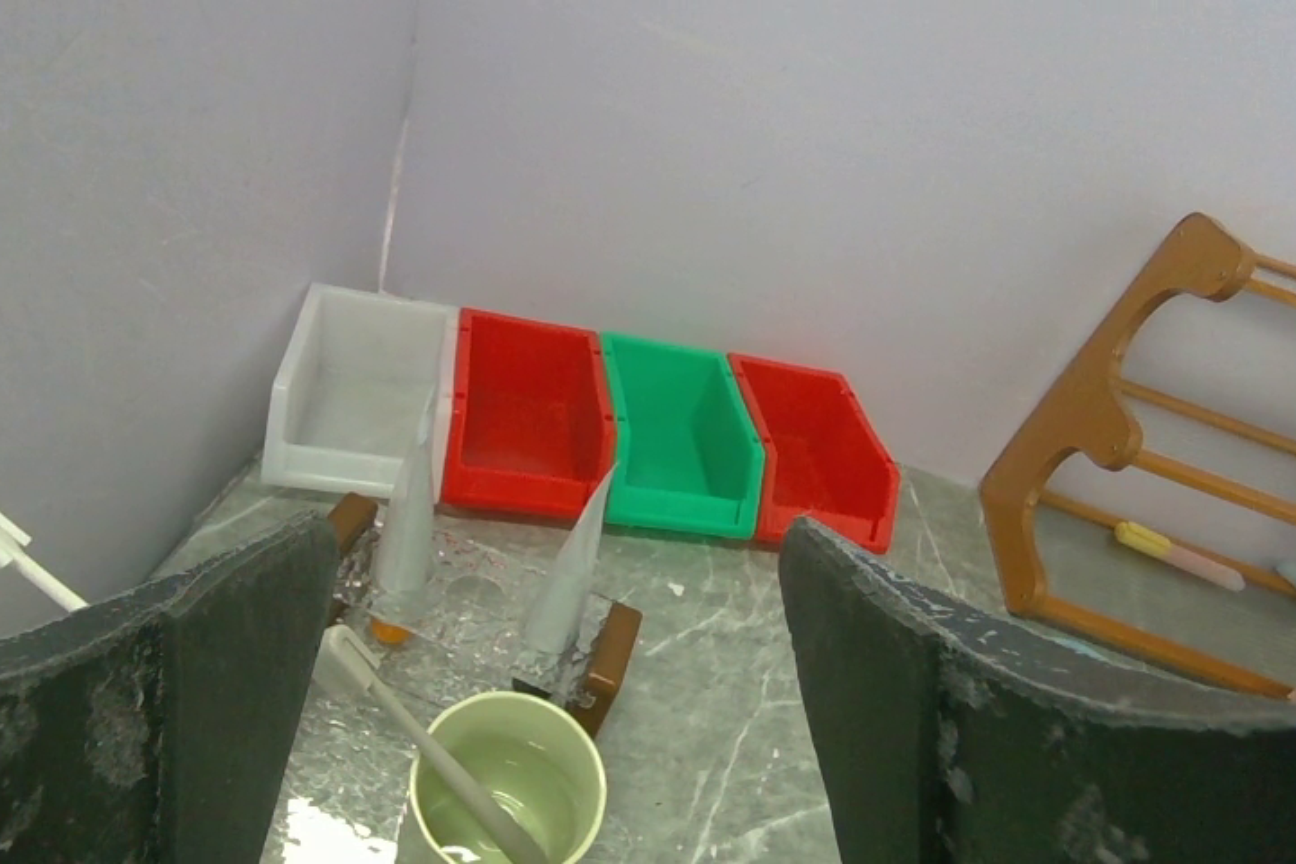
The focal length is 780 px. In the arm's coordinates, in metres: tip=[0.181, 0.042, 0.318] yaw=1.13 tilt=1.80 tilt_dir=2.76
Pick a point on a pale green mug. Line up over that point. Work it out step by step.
Pale green mug: at (512, 737)
Going straight down, the gripper lands: below the image
Error right in the image: about 0.035 m
Error up in the image: about 0.103 m
Image right, in the arm's axes = (cos(yaw), sin(yaw)) = (cos(1.13), sin(1.13)) = (0.427, 0.904)
Image up, in the arm's axes = (-sin(yaw), cos(yaw)) = (-0.904, 0.427)
Move = error right * image right + error up * image up = 0.035 * (0.427, 0.904) + 0.103 * (-0.904, 0.427) = (-0.078, 0.076) m
New position = tip + move = (0.181, 0.042) + (-0.078, 0.076) = (0.103, 0.118) m
Distance to move = sqrt((-0.078)^2 + 0.076^2) = 0.109 m
Lined up to begin with (within 0.02 m)? 0.109 >= 0.02, so no
